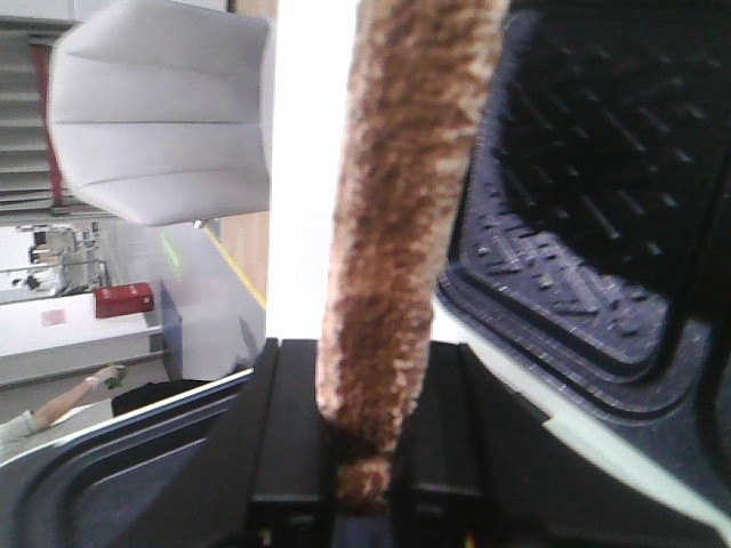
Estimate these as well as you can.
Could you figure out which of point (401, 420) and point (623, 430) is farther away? point (623, 430)
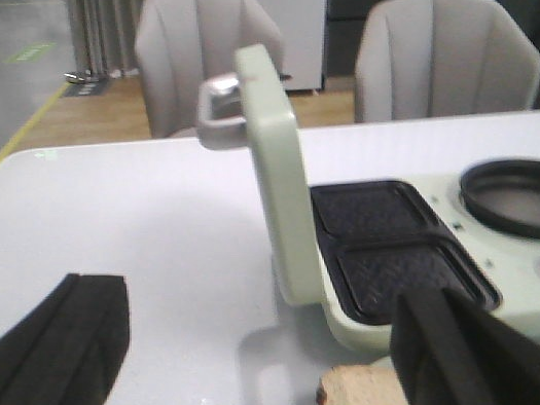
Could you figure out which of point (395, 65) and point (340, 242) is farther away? point (395, 65)
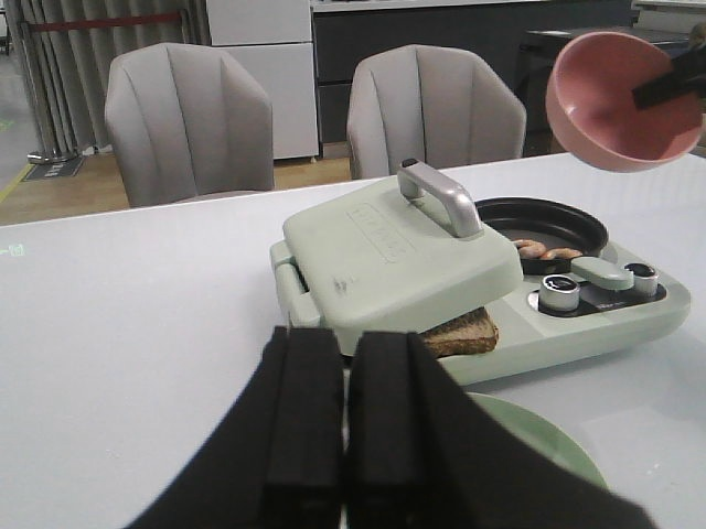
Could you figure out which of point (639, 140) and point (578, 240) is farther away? point (578, 240)
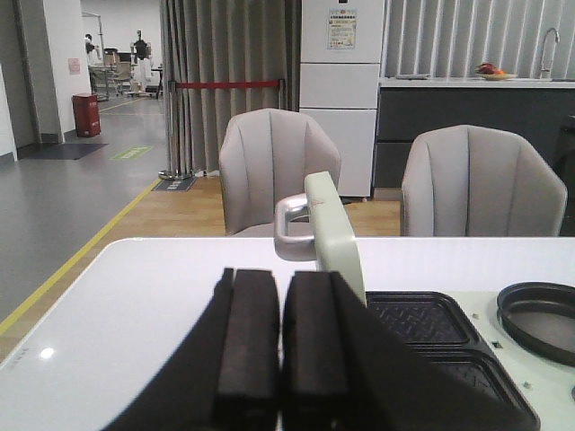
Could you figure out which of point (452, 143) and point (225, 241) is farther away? point (452, 143)
